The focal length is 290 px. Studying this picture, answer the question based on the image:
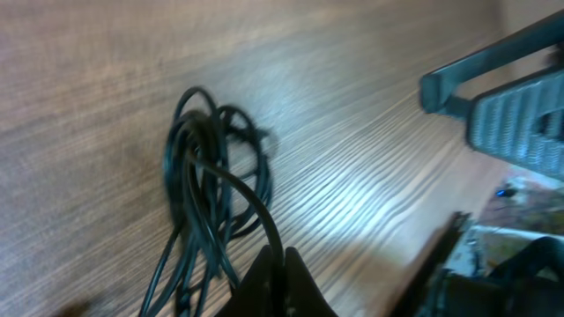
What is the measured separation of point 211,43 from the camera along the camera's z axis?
21.9 centimetres

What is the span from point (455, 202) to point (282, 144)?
354 mm

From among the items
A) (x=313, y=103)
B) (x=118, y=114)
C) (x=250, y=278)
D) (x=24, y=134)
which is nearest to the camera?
(x=250, y=278)

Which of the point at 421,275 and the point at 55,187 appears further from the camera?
the point at 421,275

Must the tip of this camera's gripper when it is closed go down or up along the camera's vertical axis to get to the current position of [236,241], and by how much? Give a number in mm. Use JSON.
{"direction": "down", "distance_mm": 33}

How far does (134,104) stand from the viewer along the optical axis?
188 mm

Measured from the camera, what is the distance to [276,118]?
10.00 inches

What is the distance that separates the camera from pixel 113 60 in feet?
0.59

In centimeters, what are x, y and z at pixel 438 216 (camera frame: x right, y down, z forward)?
(23.3, 8.5, 42.6)

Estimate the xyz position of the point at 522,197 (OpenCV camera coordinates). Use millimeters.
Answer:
(1577, 252, 1863)

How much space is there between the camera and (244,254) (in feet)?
0.77

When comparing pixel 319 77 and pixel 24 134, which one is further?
pixel 319 77

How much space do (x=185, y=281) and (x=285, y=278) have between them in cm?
15.6

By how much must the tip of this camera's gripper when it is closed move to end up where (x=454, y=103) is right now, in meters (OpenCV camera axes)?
(0.079, -0.059, 0.034)

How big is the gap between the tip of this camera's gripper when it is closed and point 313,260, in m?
0.20

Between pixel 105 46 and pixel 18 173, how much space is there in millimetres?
88

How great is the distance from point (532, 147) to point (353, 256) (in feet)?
0.85

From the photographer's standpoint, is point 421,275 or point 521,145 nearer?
point 521,145

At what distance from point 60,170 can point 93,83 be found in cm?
5.6

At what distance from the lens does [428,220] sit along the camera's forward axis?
409mm

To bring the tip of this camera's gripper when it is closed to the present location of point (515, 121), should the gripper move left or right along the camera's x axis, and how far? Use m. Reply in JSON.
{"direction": "right", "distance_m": 0.065}

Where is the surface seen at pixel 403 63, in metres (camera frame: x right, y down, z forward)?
(0.158, -0.125, 0.373)

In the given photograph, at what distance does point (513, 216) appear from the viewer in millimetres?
1852

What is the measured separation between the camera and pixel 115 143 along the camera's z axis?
181mm

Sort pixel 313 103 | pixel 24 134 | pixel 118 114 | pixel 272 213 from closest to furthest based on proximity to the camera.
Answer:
pixel 24 134, pixel 118 114, pixel 272 213, pixel 313 103

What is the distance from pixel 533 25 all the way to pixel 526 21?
63.3cm

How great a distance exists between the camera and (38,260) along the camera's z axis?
0.16 meters
